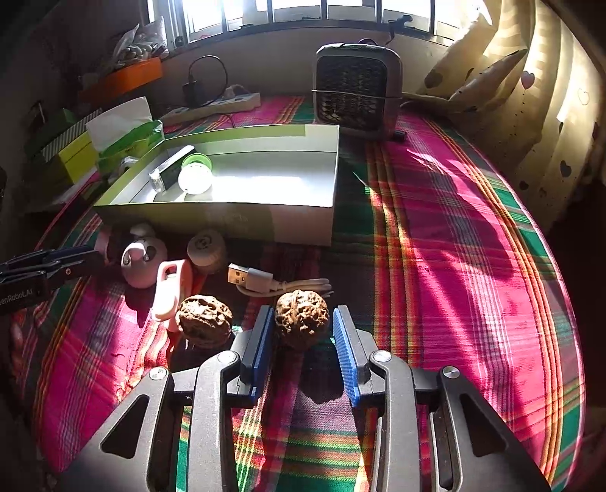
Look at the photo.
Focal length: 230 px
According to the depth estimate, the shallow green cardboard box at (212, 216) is 0.153 meters from the camera.
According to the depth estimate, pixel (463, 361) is 0.101 meters from the camera.
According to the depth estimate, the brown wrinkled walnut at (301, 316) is 0.107 meters from the camera.
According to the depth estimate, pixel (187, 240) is 0.176 meters from the camera.
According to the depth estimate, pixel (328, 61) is 0.215 meters from the camera.
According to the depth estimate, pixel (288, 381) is 0.107 meters from the camera.
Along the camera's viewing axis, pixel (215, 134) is 0.248 meters out.
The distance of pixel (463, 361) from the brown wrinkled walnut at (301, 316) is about 0.101 meters.
